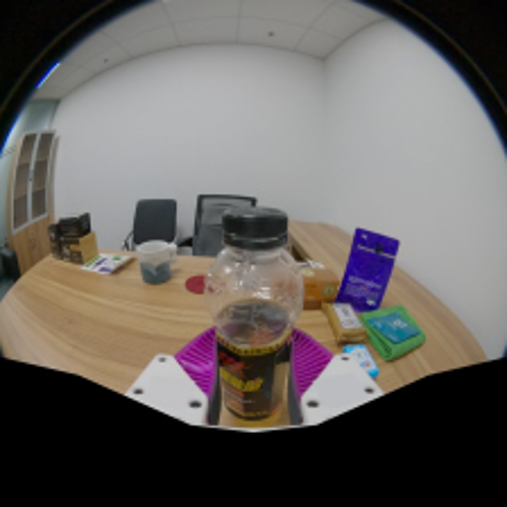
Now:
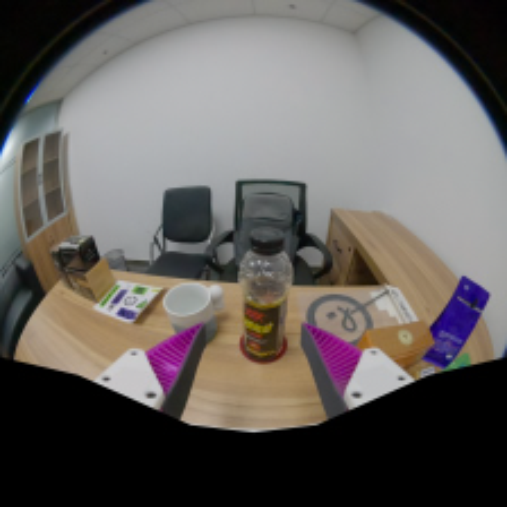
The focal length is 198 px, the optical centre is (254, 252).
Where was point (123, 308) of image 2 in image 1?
[103, 267]
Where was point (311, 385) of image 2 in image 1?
hidden
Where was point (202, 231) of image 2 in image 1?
[167, 238]
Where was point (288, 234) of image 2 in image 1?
hidden
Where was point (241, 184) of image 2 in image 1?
[201, 197]
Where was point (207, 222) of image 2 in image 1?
[171, 230]
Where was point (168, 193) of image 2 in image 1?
[140, 203]
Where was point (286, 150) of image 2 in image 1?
[243, 171]
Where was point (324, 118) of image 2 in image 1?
[279, 143]
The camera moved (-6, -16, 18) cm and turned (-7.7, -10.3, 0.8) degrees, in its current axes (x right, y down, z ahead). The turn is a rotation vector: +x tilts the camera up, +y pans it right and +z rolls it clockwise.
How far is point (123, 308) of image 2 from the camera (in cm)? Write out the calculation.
In image 1: (103, 267)
Lens distortion: too large to triangulate
Depth ≈ 40.0 cm
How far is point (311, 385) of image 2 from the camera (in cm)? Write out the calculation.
In image 1: hidden, so can't triangulate
Depth ≈ 26.4 cm
